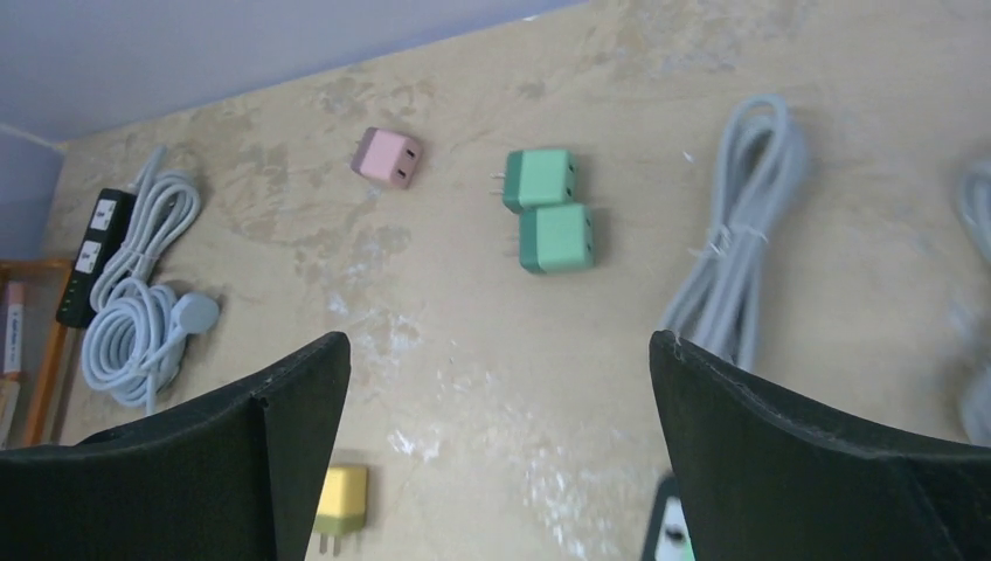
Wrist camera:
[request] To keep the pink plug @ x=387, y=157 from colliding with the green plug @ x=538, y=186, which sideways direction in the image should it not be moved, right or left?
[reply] right
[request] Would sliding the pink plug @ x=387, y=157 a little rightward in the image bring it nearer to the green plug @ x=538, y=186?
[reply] yes
